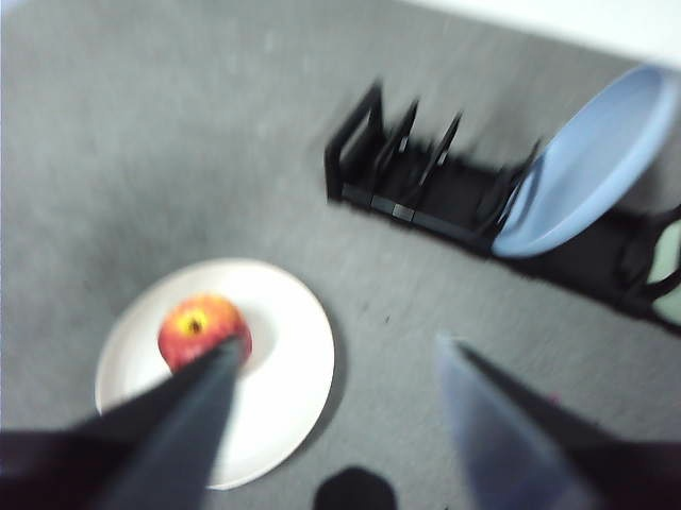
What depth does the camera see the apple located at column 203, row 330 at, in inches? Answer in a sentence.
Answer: The apple located at column 203, row 330 sits about 14.9 in away.
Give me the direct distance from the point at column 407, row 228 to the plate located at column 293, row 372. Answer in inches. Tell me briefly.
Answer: Approximately 7.7 in.
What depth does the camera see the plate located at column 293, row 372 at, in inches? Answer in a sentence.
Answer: The depth is 16.8 in.
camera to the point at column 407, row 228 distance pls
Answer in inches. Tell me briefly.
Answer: Somewhere near 20.4 in.
